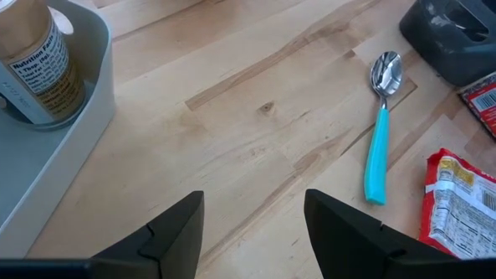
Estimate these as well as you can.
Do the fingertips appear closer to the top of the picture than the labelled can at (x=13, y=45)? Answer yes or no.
no
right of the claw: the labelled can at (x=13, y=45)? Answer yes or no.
no
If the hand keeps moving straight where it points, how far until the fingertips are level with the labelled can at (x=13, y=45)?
4.7 cm
